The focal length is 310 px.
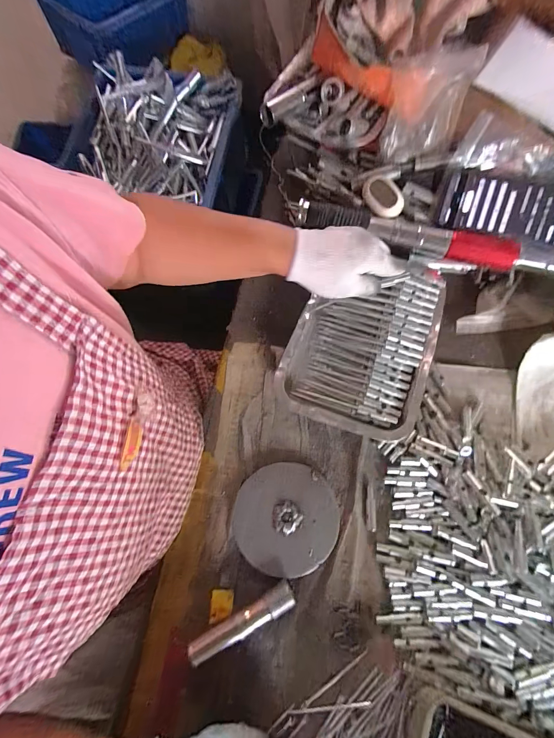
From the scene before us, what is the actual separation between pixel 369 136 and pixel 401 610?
0.62 m

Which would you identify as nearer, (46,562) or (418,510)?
(46,562)

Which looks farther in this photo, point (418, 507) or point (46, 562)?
point (418, 507)

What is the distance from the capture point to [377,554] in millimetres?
375

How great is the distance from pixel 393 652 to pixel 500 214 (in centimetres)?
56.0

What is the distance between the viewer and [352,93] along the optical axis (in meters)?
0.46

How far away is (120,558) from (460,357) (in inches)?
18.14

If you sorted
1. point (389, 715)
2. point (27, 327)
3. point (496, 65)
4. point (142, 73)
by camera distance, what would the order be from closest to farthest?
point (27, 327) < point (389, 715) < point (496, 65) < point (142, 73)

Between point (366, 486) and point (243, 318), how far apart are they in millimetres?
280

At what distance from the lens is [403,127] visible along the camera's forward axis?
1.471 feet

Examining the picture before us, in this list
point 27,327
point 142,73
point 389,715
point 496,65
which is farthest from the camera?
point 142,73

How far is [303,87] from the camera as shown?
0.45 m

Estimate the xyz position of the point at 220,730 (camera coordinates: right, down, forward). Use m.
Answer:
(-0.054, 0.347, 0.297)

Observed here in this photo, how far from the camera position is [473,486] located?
0.37 metres

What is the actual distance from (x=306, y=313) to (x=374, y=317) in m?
0.10

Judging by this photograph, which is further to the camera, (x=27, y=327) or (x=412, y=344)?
(x=412, y=344)

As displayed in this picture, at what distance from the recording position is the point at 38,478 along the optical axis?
19.6cm

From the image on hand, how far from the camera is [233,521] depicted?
37.8 centimetres

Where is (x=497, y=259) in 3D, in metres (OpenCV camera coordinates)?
(0.290, -0.144, 0.408)

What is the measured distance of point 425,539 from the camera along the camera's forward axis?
0.37 m

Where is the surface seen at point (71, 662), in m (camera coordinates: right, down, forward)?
(-0.380, 0.543, 0.574)

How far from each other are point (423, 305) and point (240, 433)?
30.1cm

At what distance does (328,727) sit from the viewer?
0.34 meters
